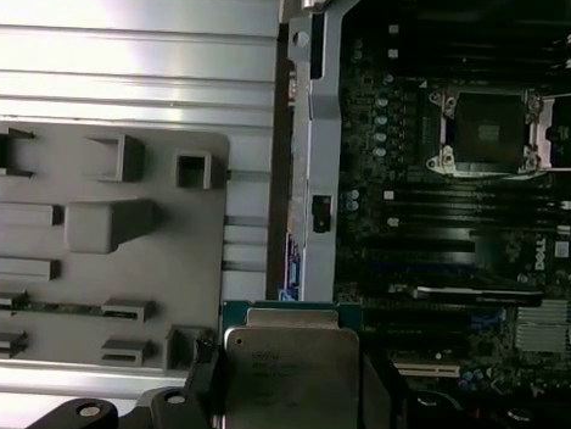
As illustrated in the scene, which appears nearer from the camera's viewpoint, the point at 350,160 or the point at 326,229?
the point at 326,229

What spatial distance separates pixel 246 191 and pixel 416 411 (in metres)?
0.322

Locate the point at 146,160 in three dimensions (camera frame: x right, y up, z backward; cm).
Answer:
(-12.1, 4.7, -41.2)

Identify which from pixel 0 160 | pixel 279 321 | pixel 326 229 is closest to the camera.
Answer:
pixel 279 321

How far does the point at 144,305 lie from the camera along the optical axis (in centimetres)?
40.0

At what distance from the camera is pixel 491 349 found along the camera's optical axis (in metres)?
0.418

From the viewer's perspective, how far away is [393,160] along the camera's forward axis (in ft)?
1.335

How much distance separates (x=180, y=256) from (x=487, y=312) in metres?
0.263

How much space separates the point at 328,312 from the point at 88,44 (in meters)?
0.361

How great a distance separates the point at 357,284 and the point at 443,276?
0.230 ft

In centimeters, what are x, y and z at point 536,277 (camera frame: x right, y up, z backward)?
(21.2, -5.3, -41.9)

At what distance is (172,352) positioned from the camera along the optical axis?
0.391 metres

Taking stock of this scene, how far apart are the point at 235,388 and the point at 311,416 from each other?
0.99 inches

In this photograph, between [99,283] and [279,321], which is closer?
[279,321]

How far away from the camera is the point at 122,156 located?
1.220 ft

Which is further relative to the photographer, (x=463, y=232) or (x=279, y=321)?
(x=463, y=232)

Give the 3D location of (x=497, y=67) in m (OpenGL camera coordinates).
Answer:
(0.177, 0.123, -0.406)

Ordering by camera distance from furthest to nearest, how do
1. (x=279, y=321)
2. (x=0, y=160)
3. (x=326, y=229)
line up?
(x=0, y=160) > (x=326, y=229) > (x=279, y=321)

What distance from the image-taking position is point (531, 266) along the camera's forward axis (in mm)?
419

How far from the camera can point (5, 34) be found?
40.6 cm

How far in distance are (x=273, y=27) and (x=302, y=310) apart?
0.321 m

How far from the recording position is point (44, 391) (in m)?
0.422

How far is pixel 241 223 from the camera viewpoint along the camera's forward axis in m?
0.422
